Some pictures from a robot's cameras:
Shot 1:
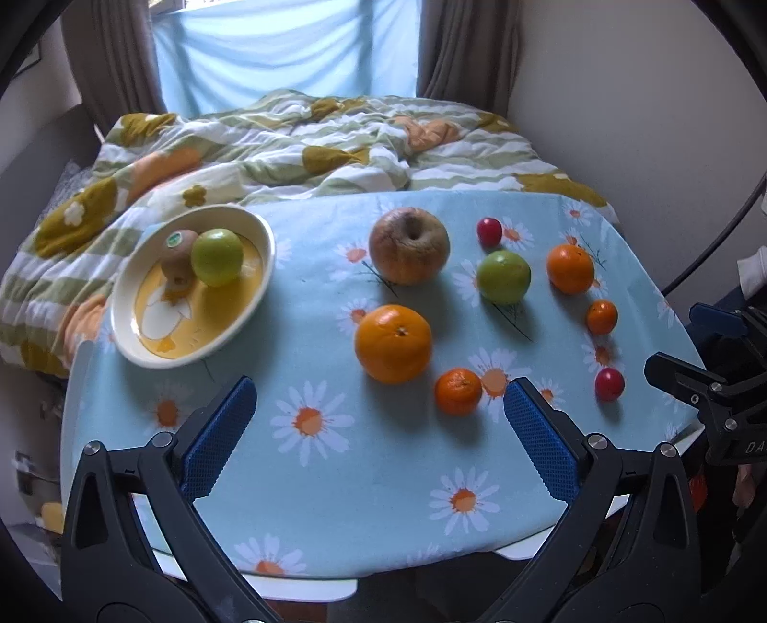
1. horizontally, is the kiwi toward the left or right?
left
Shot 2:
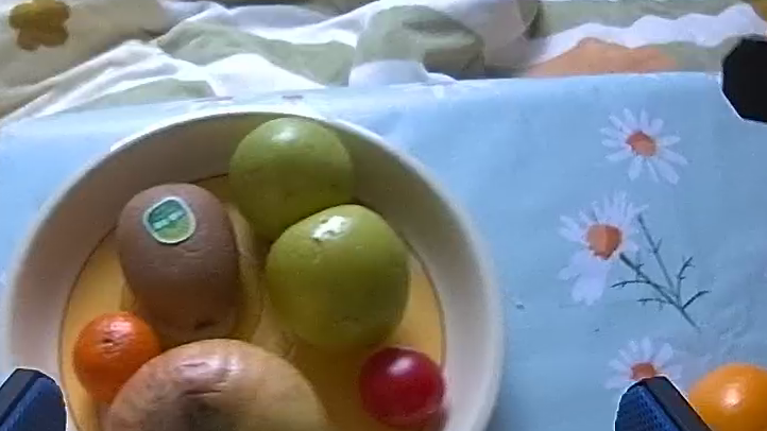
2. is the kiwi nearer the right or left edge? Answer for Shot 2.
left
